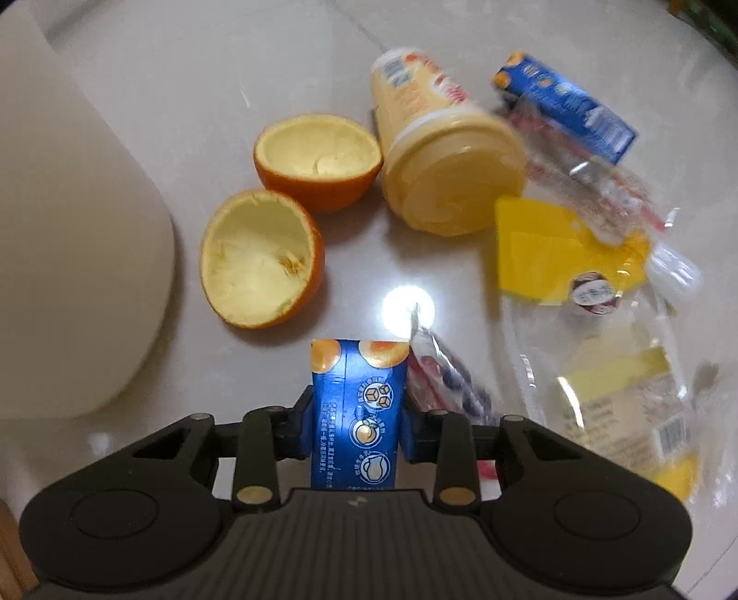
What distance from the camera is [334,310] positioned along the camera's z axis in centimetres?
20.6

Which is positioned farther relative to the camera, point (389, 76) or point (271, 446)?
point (389, 76)

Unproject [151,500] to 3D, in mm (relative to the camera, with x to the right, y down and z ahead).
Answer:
(-39, 34, 50)

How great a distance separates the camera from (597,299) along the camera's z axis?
0.184m

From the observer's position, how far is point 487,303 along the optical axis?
19.6cm

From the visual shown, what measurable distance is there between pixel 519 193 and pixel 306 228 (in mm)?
129

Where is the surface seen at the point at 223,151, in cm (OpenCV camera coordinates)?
(-11.2, -14.0, 24.6)

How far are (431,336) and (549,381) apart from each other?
77mm

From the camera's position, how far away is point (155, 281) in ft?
0.637

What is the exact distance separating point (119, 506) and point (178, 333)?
7.37 inches

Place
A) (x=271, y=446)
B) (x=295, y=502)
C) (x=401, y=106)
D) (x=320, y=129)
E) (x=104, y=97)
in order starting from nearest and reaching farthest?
(x=295, y=502)
(x=271, y=446)
(x=401, y=106)
(x=320, y=129)
(x=104, y=97)

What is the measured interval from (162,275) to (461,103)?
0.708 ft

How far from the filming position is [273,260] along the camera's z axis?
0.700ft

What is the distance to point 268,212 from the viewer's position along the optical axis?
19.8 cm

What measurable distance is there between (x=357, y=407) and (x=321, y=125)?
190mm

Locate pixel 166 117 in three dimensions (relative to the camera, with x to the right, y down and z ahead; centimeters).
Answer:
(-19.9, -21.0, 27.0)

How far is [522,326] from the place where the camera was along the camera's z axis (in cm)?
18.9

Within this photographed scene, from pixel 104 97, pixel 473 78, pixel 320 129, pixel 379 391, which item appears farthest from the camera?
pixel 104 97

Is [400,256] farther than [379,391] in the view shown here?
Yes

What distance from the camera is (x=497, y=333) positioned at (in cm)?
19.1

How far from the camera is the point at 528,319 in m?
0.189

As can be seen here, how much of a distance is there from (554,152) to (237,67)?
0.320 metres
